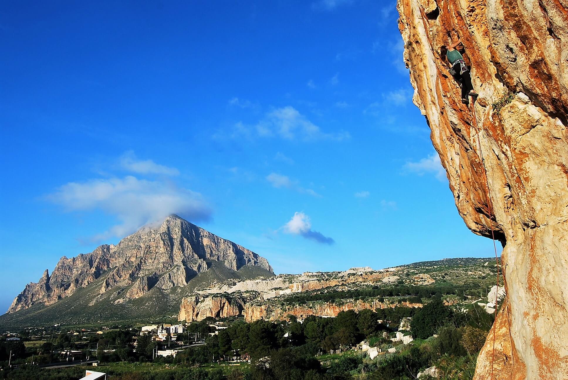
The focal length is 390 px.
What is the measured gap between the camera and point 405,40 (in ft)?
38.5

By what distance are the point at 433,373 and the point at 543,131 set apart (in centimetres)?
1998

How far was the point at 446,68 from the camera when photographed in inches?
364

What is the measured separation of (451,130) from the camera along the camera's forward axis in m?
10.3

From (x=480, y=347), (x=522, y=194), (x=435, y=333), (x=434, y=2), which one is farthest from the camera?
(x=435, y=333)

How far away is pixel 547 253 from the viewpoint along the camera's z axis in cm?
654

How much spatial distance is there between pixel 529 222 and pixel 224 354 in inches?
2315

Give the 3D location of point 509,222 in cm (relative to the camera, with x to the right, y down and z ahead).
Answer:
(464, 66, 800)

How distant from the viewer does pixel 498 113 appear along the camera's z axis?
7.25m

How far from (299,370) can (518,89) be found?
2797 centimetres

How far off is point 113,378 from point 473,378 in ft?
118

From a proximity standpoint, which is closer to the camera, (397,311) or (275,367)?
(275,367)

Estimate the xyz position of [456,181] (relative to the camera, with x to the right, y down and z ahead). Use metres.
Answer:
(5.03, -0.26, 11.34)

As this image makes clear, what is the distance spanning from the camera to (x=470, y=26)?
768cm

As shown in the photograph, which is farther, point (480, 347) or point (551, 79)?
point (480, 347)

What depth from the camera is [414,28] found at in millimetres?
10812

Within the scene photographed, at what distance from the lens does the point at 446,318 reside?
153ft

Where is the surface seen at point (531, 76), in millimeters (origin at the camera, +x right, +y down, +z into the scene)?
(3873, -1782, 6082)

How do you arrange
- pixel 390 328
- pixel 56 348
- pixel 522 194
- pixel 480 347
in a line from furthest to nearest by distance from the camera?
1. pixel 56 348
2. pixel 390 328
3. pixel 480 347
4. pixel 522 194

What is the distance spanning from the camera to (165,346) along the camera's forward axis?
73250mm

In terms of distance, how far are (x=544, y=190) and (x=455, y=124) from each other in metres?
3.61

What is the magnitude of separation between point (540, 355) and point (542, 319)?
0.70 metres

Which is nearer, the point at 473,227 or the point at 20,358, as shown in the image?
the point at 473,227
